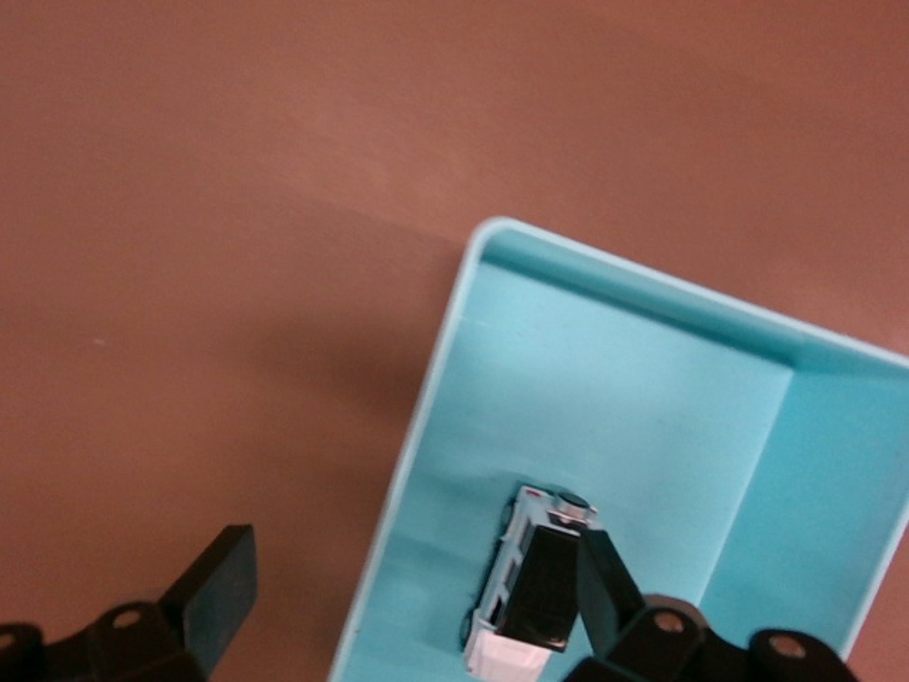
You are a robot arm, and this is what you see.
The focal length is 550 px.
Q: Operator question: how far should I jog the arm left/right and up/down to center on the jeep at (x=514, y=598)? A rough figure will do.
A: 4 cm to the right, then 10 cm down
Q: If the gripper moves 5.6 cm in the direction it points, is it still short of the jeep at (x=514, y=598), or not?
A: Yes
